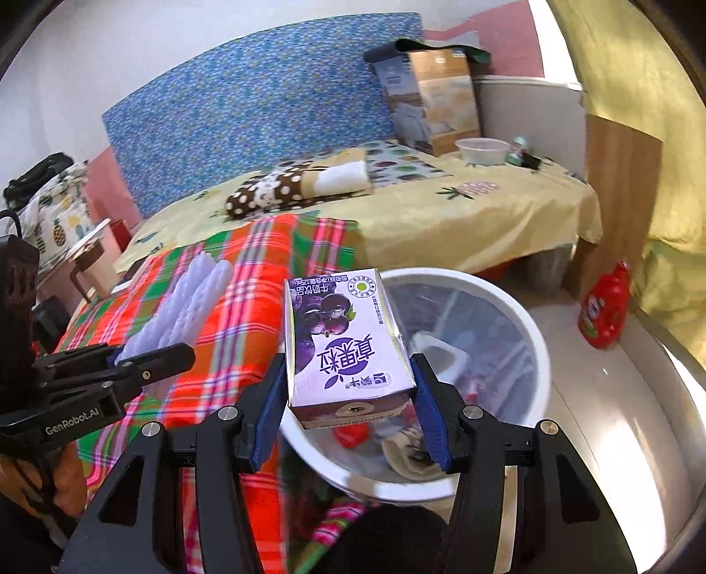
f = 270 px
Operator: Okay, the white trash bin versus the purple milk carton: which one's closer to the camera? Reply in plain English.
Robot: Pretty sure it's the purple milk carton.
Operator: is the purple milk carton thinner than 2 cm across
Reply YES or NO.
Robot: NO
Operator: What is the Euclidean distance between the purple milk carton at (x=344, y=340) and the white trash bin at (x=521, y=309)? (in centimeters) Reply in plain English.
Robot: 20.0 cm
